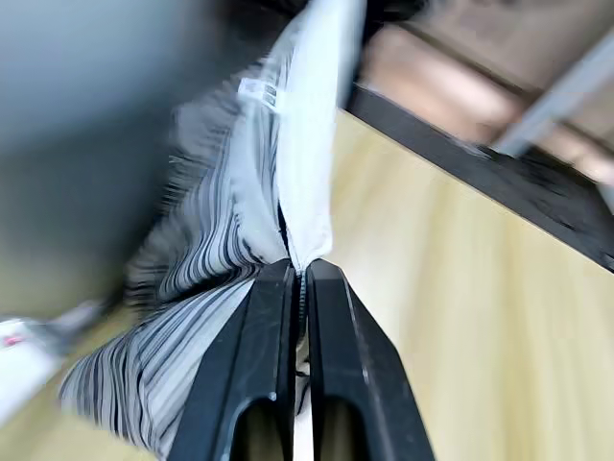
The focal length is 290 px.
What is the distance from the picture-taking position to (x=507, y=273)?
1.766 ft

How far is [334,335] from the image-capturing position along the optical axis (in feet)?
0.206

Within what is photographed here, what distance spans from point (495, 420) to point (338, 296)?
420mm

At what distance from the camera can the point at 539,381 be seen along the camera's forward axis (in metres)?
0.416

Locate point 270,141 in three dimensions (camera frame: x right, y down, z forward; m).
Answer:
(-0.014, -0.044, 0.120)

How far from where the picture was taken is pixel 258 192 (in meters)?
0.117

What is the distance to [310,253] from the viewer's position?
0.319 ft

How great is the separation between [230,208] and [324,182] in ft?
0.138

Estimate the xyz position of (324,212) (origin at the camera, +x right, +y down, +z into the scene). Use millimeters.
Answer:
(7, -14, 111)

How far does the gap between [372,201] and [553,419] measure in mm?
409

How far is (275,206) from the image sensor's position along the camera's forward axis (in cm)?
10.8

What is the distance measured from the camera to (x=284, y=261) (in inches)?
3.62

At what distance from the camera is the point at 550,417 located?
388 millimetres

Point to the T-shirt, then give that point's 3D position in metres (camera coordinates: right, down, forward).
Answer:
(221, 241), at (-0.038, -0.003, 0.130)
